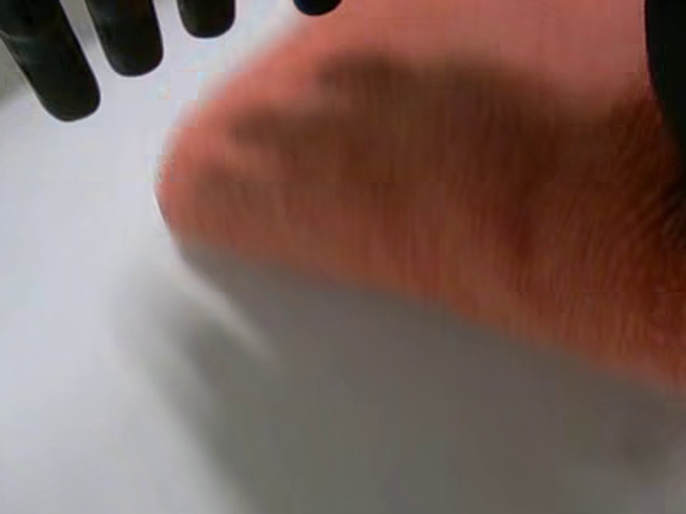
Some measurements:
Tell me: point <28, 210> or point <54, 348>, which is nearer the camera? Tell me briefly.
I'd say point <54, 348>.
Tell me: point <425, 470> or point <47, 392>, which is nearer the camera? Tell me briefly.
I'd say point <425, 470>.
Tell me: point <40, 289> or point <86, 406>, which is nearer the camera? Tell me briefly.
I'd say point <86, 406>.
Straight-line distance, point <40, 289> to point <86, 406> (m)? Tell me briefly.
Roughly 0.107 metres in a straight line.
